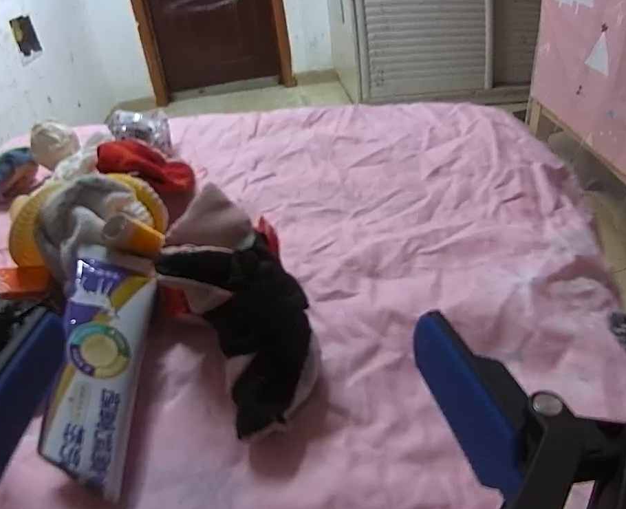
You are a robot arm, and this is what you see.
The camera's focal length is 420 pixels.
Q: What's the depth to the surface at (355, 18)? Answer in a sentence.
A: Judging by eye, the surface at (355, 18) is 1.78m from the camera.
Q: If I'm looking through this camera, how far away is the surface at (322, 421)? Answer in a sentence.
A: From the viewpoint of this photo, the surface at (322, 421) is 0.16m away.
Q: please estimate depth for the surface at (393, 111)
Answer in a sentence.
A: The distance between the lens and the surface at (393, 111) is 0.36m.
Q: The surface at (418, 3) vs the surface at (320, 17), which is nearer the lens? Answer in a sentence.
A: Between the surface at (418, 3) and the surface at (320, 17), the one that comes first in depth is the surface at (418, 3).
